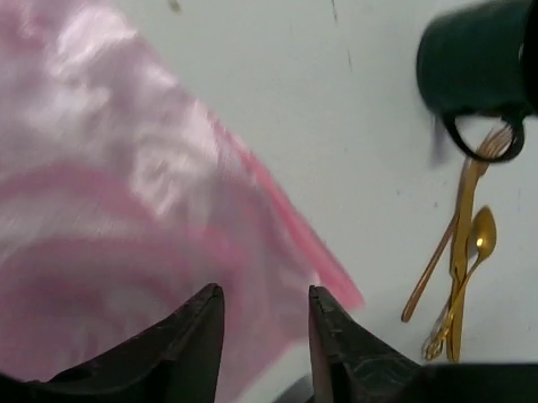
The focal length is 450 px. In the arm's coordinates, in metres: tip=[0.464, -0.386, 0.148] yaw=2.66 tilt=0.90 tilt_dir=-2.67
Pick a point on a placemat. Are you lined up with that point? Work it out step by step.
Placemat: pixel (63, 196)
Going straight down, the gripper lands at: (142, 241)
Offset right in the picture ≈ -0.038 m
Offset up in the picture ≈ 0.027 m
Picture right, in the arm's axes = (cos(yaw), sin(yaw)) = (cos(2.66), sin(2.66)) = (-0.886, 0.463)
Picture up, in the arm's axes = (-sin(yaw), cos(yaw)) = (-0.463, -0.886)
Move = offset right * picture right + offset up * picture up = -0.038 * (-0.886, 0.463) + 0.027 * (-0.463, -0.886) = (0.021, -0.042) m
New position = tip + move = (0.464, -0.386) + (0.021, -0.042) = (0.485, -0.428) m
Length of the move = sqrt(0.021^2 + (-0.042)^2) = 0.047 m
Lined up (within 0.02 m)? 0.047 >= 0.02, so no
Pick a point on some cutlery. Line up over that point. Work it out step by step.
Cutlery: pixel (460, 264)
Going straight down, the gripper lands at: (142, 241)
Offset right in the picture ≈ 0.307 m
Offset up in the picture ≈ -0.056 m
Picture right, in the arm's axes = (cos(yaw), sin(yaw)) = (cos(2.66), sin(2.66)) = (-0.886, 0.463)
Picture up, in the arm's axes = (-sin(yaw), cos(yaw)) = (-0.463, -0.886)
Move = offset right * picture right + offset up * picture up = 0.307 * (-0.886, 0.463) + (-0.056) * (-0.463, -0.886) = (-0.246, 0.192) m
New position = tip + move = (0.464, -0.386) + (-0.246, 0.192) = (0.218, -0.194) m
Length of the move = sqrt((-0.246)^2 + 0.192^2) = 0.312 m
Lined up before moving (within 0.02 m)? 0.312 >= 0.02, so no
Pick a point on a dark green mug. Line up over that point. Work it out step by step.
Dark green mug: pixel (494, 54)
Going straight down, the gripper lands at: (142, 241)
Offset right in the picture ≈ 0.224 m
Offset up in the picture ≈ 0.115 m
Picture right, in the arm's axes = (cos(yaw), sin(yaw)) = (cos(2.66), sin(2.66)) = (-0.886, 0.463)
Picture up, in the arm's axes = (-sin(yaw), cos(yaw)) = (-0.463, -0.886)
Move = offset right * picture right + offset up * picture up = 0.224 * (-0.886, 0.463) + 0.115 * (-0.463, -0.886) = (-0.252, 0.002) m
New position = tip + move = (0.464, -0.386) + (-0.252, 0.002) = (0.212, -0.384) m
Length of the move = sqrt((-0.252)^2 + 0.002^2) = 0.252 m
Lined up before moving (within 0.02 m)? 0.252 >= 0.02, so no
